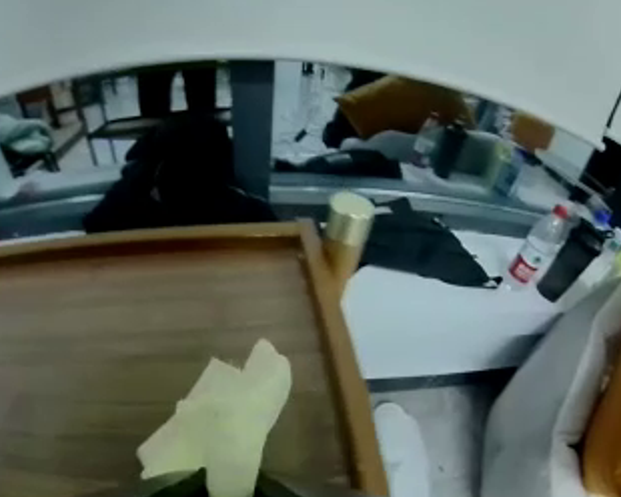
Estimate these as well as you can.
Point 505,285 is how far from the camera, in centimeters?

It's about 70.1 cm away.

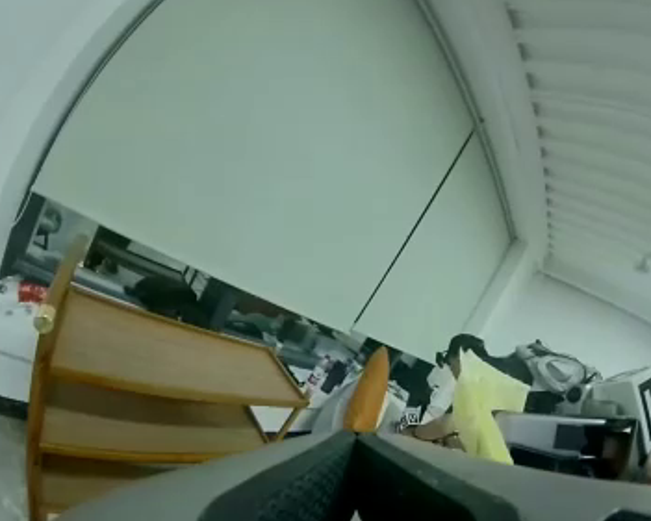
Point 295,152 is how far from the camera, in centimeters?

It's about 119.6 cm away.

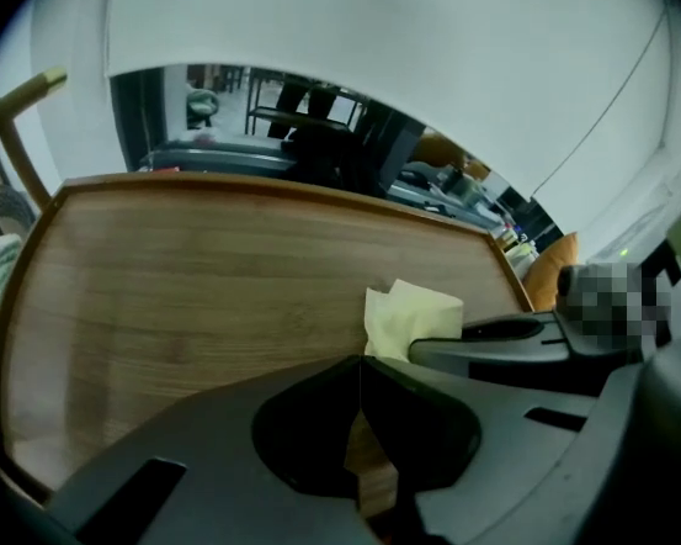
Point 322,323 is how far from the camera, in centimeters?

It's about 12.9 cm away.

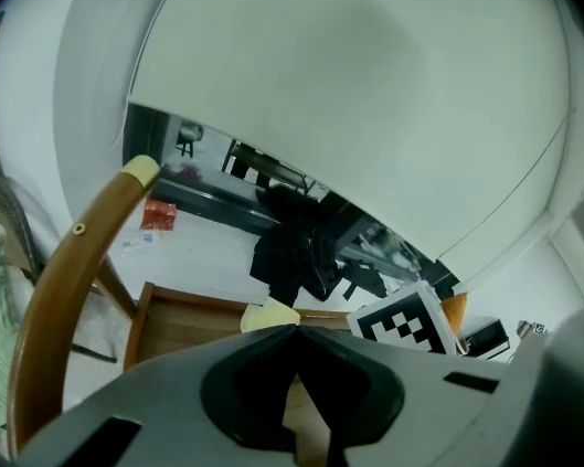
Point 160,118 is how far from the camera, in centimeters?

It's about 44.4 cm away.

